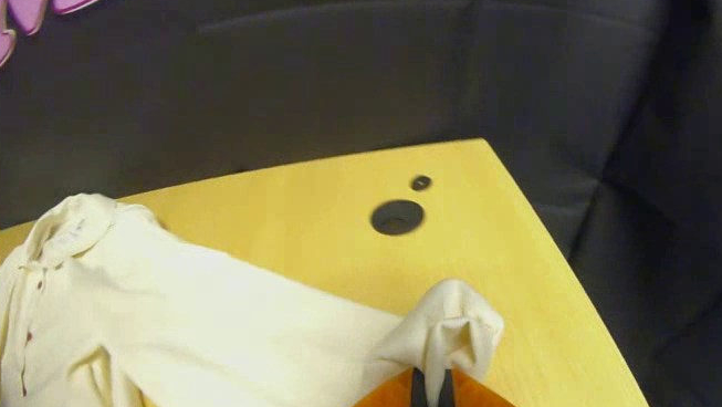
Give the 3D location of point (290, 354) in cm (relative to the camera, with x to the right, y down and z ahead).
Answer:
(-5.2, 11.4, 21.6)

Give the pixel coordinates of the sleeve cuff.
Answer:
[448, 334]

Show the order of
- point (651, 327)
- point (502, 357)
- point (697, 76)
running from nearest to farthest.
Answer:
point (502, 357)
point (697, 76)
point (651, 327)

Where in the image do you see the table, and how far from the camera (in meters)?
(492, 258), 0.291 meters

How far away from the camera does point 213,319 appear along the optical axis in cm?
24.7

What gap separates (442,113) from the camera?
0.395 m

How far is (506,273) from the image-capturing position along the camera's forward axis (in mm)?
273

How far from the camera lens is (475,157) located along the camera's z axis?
0.425m

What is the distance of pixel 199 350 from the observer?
0.726 ft

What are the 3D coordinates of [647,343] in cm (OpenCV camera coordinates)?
(50.3, 28.7, 43.0)

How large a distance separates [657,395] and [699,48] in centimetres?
69.5

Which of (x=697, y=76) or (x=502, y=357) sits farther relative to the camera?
(x=697, y=76)

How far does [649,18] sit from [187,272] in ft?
2.045

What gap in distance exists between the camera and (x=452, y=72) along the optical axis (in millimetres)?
351

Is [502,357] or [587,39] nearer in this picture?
[502,357]

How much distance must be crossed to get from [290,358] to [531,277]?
0.205 m

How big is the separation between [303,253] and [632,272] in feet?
1.741

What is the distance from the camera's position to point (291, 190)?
0.416 m

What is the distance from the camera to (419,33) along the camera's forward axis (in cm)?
31.3

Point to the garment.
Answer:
[83,334]
